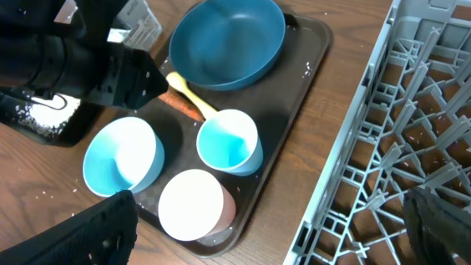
Does a leftward nudge carry the bowl near <125, 155> away from the centre or toward the centre of the image? away from the centre
Suppose the gripper grabbed at its current spot and missed the pink cup; from the camera's view, was the pink cup to the left or right of the miss? left
If the gripper must avoid moving toward the pink cup, should it shift right or left in the camera image? right
